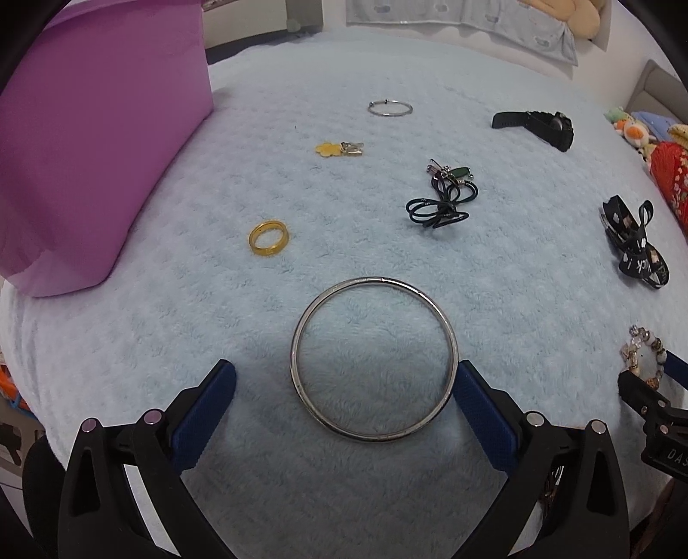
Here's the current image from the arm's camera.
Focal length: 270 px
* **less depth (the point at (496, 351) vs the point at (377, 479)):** point at (377, 479)
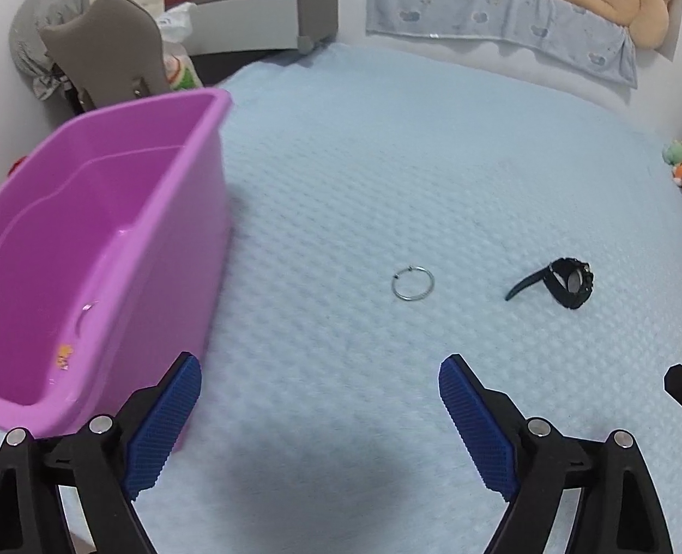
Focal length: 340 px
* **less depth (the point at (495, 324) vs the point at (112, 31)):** point at (495, 324)
